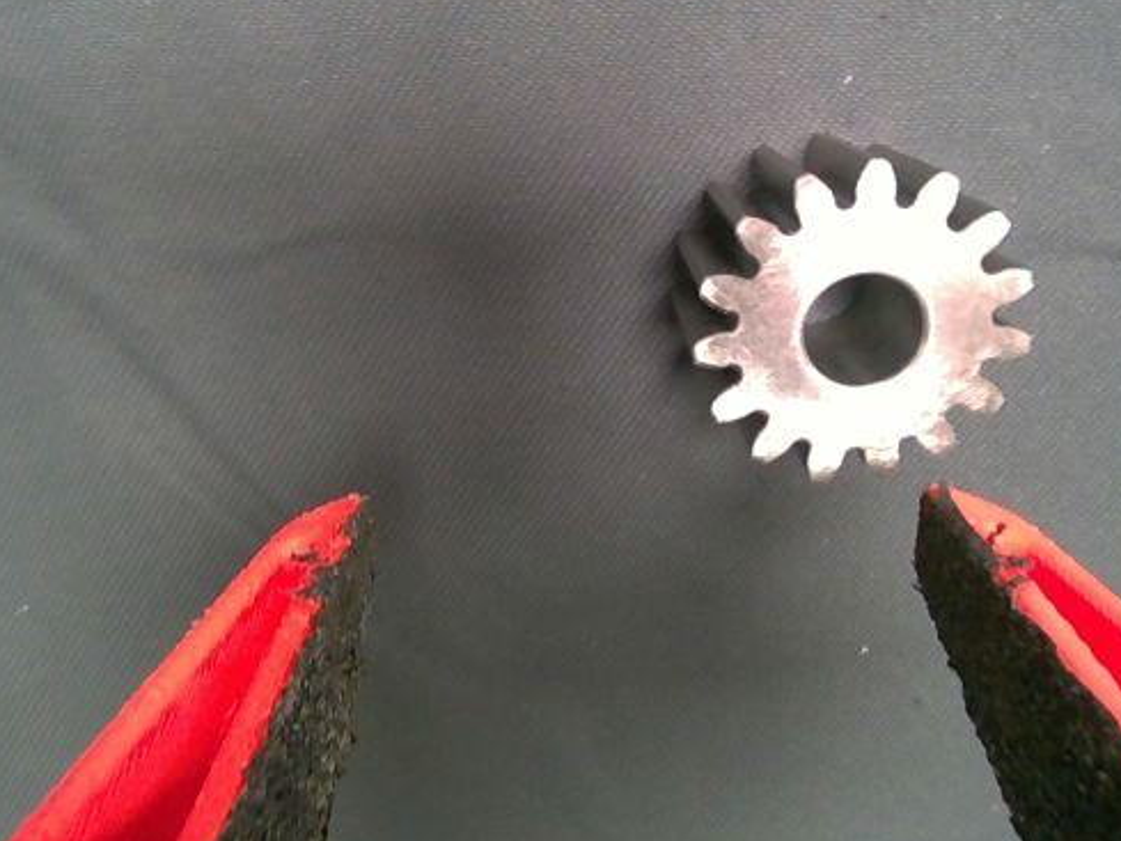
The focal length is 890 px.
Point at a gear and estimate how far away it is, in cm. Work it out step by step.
Pixel: (865, 333)
Endpoints: (735, 317), (1029, 286)
Size in the image = √((1029 − 735)² + (317 − 286)²) = 296 px
Actual size ≈ 3.6 cm
Depth = focal length × actual size / size in the image = 890 × 3.6 / 296 = 10.8 cm
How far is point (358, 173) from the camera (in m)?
0.13
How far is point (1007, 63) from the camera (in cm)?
12.2
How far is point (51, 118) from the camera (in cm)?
12.5
